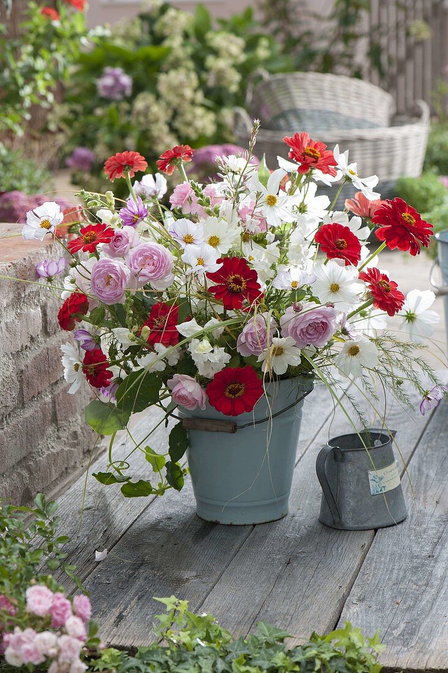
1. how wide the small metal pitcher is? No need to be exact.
16 centimetres.
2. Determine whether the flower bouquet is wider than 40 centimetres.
Yep.
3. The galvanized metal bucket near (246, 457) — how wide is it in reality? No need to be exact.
21 centimetres.
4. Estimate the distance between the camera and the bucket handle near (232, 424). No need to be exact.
202 centimetres.
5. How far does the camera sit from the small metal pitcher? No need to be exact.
207 centimetres.
